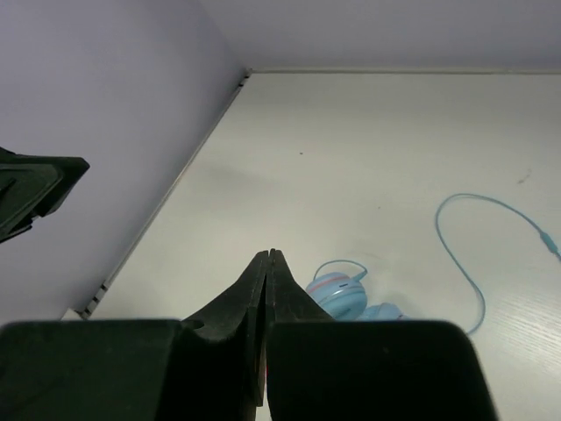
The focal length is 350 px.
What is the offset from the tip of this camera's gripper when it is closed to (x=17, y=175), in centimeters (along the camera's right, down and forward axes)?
(-21.0, -4.9, 13.0)

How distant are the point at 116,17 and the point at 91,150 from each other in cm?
26.7

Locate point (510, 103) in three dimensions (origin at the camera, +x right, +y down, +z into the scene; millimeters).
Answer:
(341, -163, 512)

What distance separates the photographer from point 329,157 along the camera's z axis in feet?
2.055

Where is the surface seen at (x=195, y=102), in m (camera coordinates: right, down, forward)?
(-0.216, -0.274, 0.855)

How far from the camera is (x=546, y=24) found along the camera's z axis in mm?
473

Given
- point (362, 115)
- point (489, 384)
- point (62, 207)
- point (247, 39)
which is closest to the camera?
point (489, 384)

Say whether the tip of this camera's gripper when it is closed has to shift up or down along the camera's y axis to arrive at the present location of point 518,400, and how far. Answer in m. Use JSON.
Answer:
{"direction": "down", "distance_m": 0.169}

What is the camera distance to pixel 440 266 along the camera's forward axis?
443 mm

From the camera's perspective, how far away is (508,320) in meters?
0.381

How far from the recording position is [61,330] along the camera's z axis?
1.32 inches

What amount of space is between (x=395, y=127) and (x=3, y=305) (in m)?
0.808

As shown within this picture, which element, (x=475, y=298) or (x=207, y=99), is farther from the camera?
(x=207, y=99)

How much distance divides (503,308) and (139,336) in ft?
1.490

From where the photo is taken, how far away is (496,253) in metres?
0.420

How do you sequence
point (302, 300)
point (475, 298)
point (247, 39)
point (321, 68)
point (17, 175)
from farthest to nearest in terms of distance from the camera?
point (247, 39) → point (321, 68) → point (475, 298) → point (17, 175) → point (302, 300)

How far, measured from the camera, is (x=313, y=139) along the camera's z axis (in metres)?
0.668

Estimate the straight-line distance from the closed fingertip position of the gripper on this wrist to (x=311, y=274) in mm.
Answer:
386

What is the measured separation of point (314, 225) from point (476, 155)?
0.853ft

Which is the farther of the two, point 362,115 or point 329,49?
point 329,49

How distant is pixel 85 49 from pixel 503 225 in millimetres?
765

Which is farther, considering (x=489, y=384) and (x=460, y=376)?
(x=489, y=384)

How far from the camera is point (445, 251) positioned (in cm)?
45.0

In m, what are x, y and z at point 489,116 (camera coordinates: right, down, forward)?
(0.313, -0.146, 0.517)

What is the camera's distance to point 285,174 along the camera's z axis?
0.655 metres

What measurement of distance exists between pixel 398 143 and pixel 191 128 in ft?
1.709

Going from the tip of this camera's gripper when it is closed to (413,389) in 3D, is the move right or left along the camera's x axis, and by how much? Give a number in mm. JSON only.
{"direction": "right", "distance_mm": 16}
